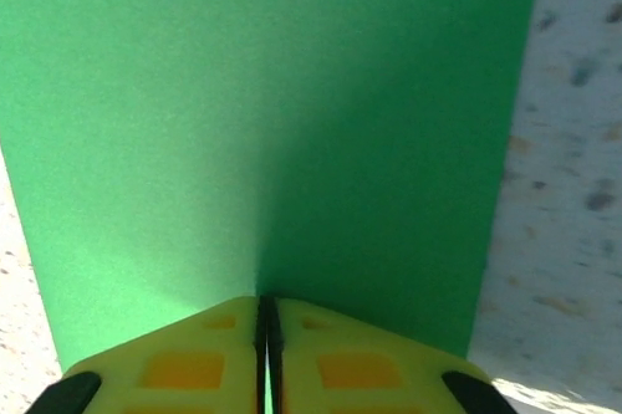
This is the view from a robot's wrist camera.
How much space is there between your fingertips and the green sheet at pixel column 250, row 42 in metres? 0.053 meters
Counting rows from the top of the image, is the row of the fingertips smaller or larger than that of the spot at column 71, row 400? smaller
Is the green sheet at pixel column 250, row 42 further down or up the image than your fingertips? up
